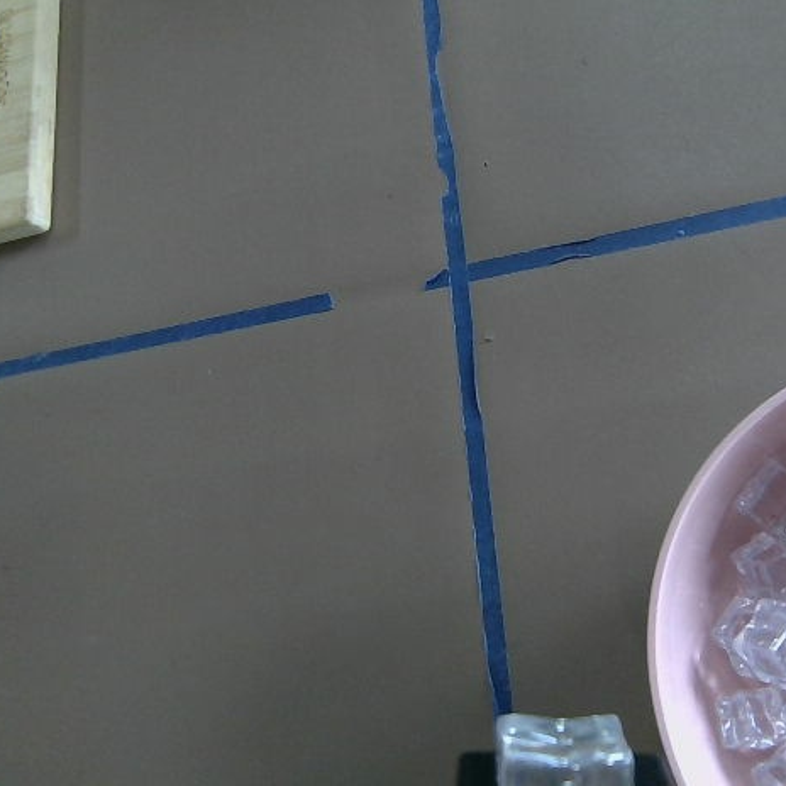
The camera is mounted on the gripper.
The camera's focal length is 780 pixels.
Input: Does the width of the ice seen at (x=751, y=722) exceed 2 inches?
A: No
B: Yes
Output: A
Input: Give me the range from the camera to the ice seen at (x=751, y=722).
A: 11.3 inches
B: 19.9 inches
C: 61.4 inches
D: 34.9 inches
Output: A
